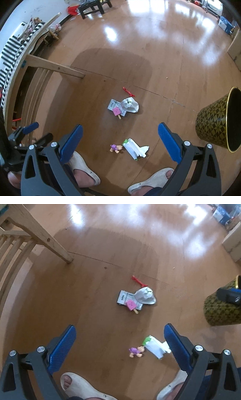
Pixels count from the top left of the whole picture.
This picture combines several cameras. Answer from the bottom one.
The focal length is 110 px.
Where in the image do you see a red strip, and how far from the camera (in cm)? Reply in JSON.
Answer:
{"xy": [139, 281], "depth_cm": 49.7}

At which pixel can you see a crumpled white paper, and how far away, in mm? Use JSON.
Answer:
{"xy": [145, 295], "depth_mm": 427}

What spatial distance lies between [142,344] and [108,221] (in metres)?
0.71

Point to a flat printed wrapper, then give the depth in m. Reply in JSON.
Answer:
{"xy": [124, 299], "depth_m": 0.459}

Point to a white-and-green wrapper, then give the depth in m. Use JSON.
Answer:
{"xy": [154, 347], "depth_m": 0.413}

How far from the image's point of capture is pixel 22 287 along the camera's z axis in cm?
42.3

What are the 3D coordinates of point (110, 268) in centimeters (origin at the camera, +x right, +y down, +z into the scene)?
(-4.5, -15.1, 50.2)

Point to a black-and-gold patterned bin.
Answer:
(224, 305)

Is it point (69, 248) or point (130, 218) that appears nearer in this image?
point (69, 248)

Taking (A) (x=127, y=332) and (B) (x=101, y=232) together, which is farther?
(B) (x=101, y=232)

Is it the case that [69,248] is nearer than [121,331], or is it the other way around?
[121,331]

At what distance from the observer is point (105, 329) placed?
1.425ft

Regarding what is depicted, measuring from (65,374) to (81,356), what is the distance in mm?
108

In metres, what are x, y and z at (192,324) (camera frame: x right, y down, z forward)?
(0.361, 0.118, 0.484)

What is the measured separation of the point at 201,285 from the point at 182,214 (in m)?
0.81

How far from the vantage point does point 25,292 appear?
0.42 meters

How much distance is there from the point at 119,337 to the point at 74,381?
256 mm

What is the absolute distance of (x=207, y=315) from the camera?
19.03 inches

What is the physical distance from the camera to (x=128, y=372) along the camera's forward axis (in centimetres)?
40.0

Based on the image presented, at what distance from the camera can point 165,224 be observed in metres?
0.65

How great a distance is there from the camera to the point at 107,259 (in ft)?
1.68

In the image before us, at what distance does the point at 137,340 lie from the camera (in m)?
0.44
